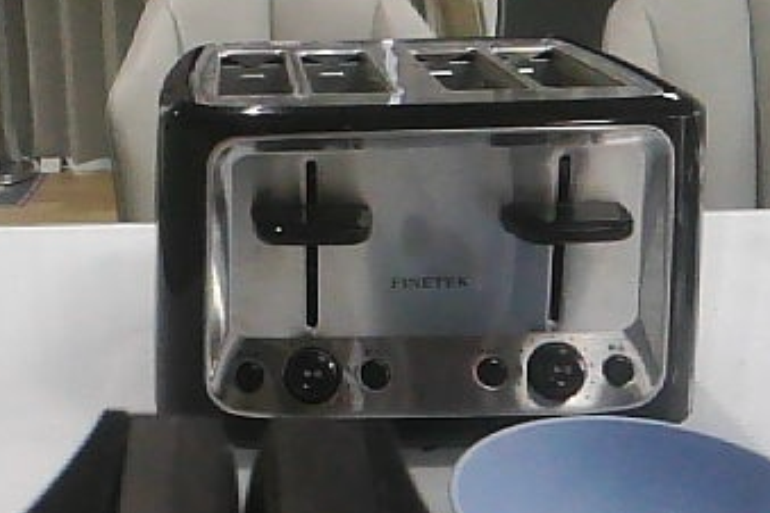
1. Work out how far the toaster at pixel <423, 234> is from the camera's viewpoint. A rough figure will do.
0.52 m
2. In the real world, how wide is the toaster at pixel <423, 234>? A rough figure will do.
0.25 m
